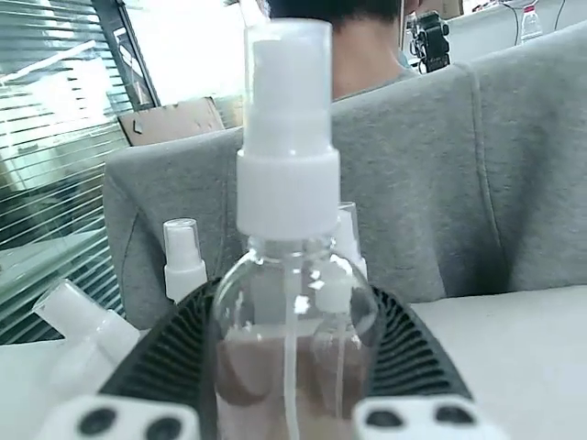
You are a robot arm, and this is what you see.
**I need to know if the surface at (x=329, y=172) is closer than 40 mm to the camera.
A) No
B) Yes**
A) No

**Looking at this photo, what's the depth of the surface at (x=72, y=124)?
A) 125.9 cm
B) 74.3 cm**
A) 125.9 cm

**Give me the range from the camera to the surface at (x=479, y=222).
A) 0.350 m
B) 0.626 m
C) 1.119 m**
A) 0.350 m

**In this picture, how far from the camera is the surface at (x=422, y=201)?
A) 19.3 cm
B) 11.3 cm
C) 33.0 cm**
C) 33.0 cm

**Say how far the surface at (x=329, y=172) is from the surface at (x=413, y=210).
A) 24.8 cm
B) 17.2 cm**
A) 24.8 cm

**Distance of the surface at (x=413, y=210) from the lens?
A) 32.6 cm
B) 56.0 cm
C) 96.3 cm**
A) 32.6 cm

